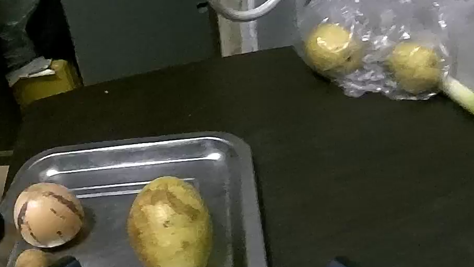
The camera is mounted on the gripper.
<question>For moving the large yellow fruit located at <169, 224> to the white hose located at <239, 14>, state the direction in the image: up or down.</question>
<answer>up</answer>
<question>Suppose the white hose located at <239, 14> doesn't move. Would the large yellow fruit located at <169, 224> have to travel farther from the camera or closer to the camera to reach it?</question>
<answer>farther</answer>
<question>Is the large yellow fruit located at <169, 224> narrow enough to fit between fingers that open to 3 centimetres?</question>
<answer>nope</answer>
